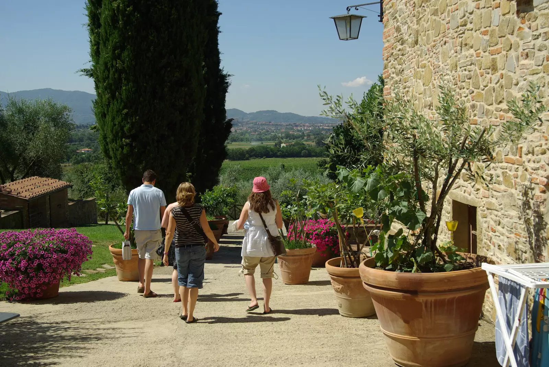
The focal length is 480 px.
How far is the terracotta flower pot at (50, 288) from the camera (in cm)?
684.4
